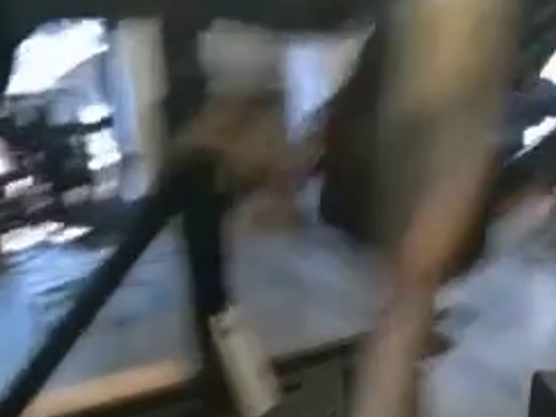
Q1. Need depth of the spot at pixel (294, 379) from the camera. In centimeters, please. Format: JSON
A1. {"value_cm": 74.2}

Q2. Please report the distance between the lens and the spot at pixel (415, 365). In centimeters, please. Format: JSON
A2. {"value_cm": 22.1}

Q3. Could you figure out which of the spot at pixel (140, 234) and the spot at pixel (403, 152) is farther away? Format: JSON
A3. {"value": "spot at pixel (140, 234)"}

